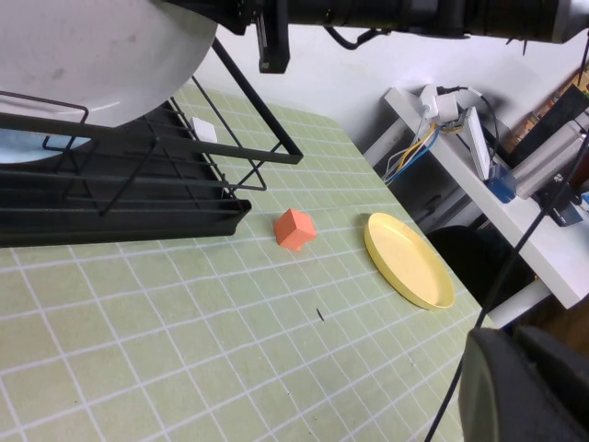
1. Does the orange cube measure less than 11 cm from side to side? Answer in JSON.
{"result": true}
2. Nearer to camera: the rack, or the orange cube? Answer in JSON.
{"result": "rack"}
3. What distance separates the yellow plate from the camera? Report lengths in cm. Answer in JSON.
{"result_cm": 94.9}
